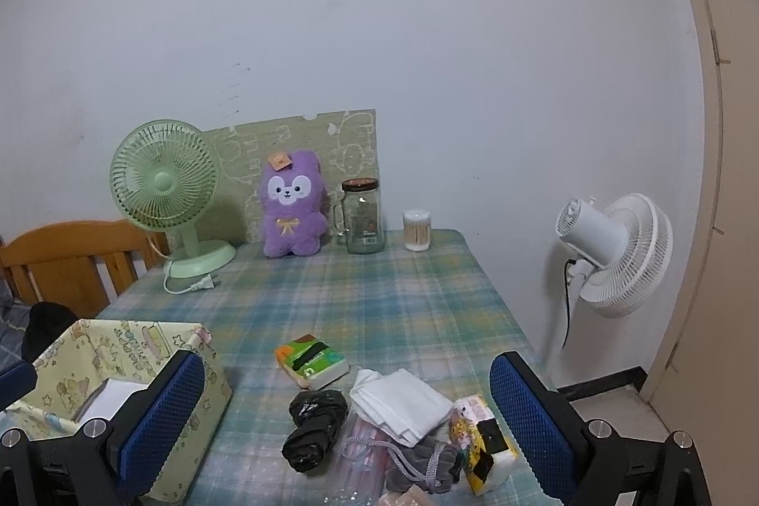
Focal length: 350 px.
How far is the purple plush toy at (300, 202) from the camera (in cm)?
71.7
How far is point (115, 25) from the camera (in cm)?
59.1
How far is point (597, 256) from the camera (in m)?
0.587
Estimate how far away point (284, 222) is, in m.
0.679
